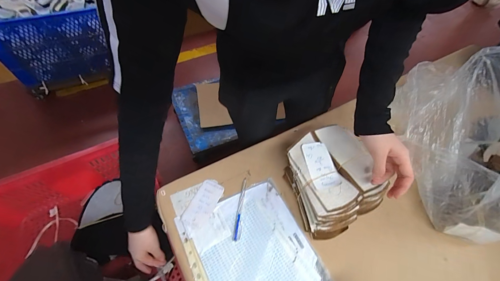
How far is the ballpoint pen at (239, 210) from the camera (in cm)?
51.2
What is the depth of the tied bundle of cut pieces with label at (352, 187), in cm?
50.5
